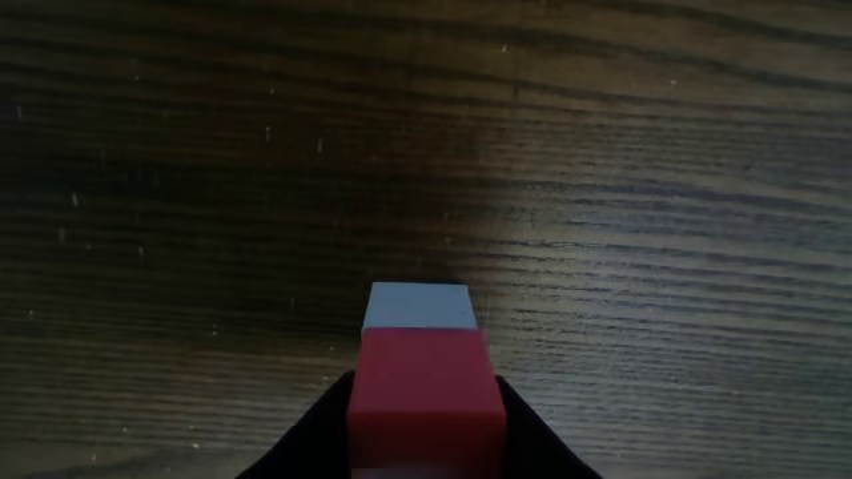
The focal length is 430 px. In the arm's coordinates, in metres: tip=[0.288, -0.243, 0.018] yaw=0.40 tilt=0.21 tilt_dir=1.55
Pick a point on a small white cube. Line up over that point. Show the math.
Small white cube: pixel (421, 305)
Spot straight below the gripper: (415, 339)
Offset right in the picture ≈ 0.001 m
Offset up in the picture ≈ 0.017 m
Picture right, in the arm's axes = (cos(yaw), sin(yaw)) = (cos(0.40), sin(0.40)) = (0.921, 0.389)
Picture up, in the arm's axes = (-sin(yaw), cos(yaw)) = (-0.389, 0.921)
Move = offset right × picture right + offset up × picture up = 0.001 × (0.921, 0.389) + 0.017 × (-0.389, 0.921) = (-0.006, 0.016) m
Target = tip + move = (0.288, -0.243) + (-0.006, 0.016) = (0.282, -0.227) m
Distance to move = √((-0.006)² + 0.016²) = 0.017 m
Lined up before moving (within 0.02 m)? 0.017 < 0.02, so yes
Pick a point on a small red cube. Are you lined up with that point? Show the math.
Small red cube: pixel (427, 393)
Spot straight below the gripper: (415, 339)
Offset right in the picture ≈ 0.001 m
Offset up in the picture ≈ 0.015 m (measured parallel to the ground, though from here the point appears below the landing spot)
Picture right, in the arm's axes = (cos(yaw), sin(yaw)) = (cos(0.40), sin(0.40)) = (0.921, 0.389)
Picture up, in the arm's axes = (-sin(yaw), cos(yaw)) = (-0.389, 0.921)
Move = offset right × picture right + offset up × picture up = 0.001 × (0.921, 0.389) + 0.015 × (-0.389, 0.921) = (-0.005, 0.014) m
Target = tip + move = (0.288, -0.243) + (-0.005, 0.014) = (0.283, -0.229) m
Distance to move = √((-0.005)² + 0.014²) = 0.015 m
Lined up (within 0.02 m)? 0.015 < 0.02, so yes
